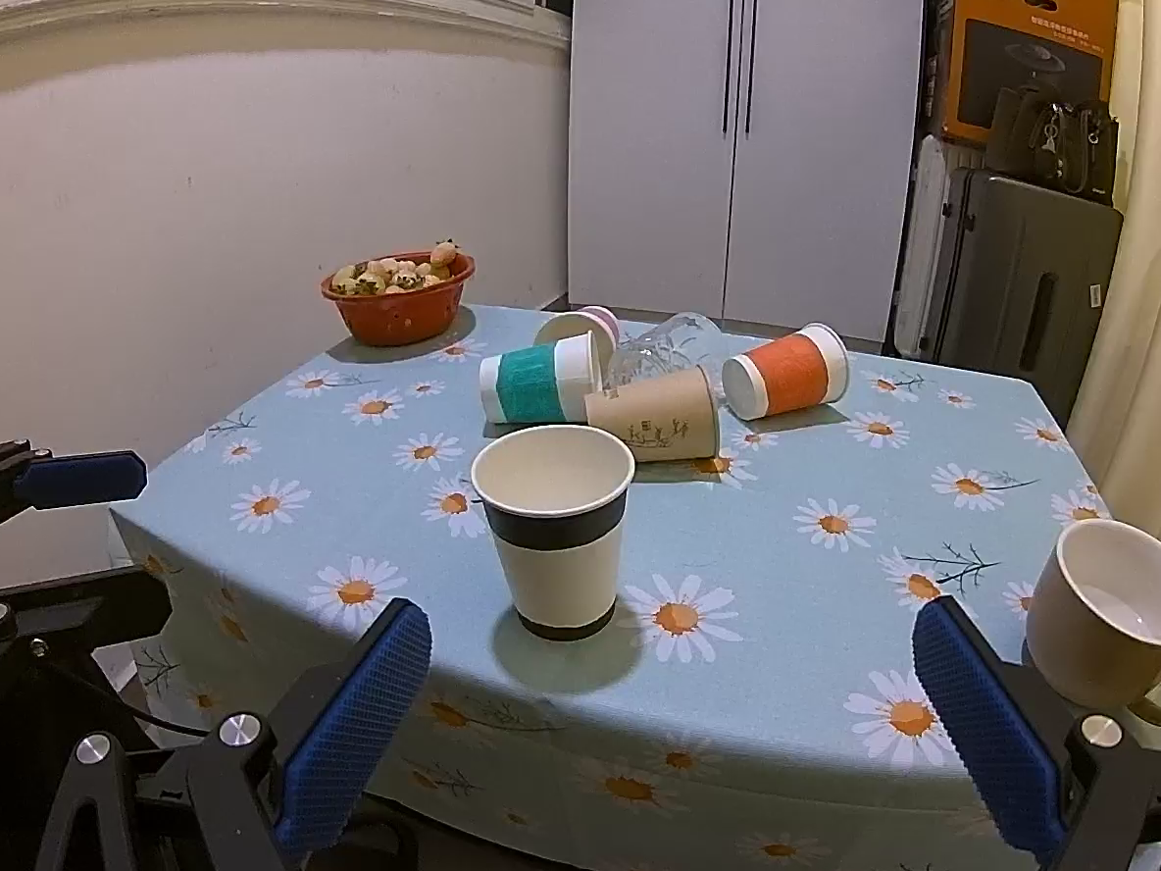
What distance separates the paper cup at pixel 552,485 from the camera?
289 mm

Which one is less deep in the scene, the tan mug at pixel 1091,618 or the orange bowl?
The tan mug

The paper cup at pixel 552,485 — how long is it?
105 mm

